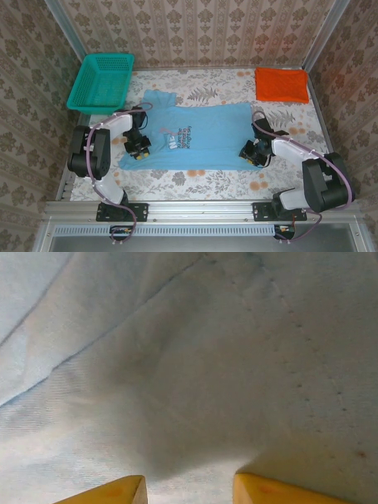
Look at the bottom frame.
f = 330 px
Input: Figure out the distance from the fingertips to the hem @ (252, 282). Use inches. Number only.
Output: 2.4
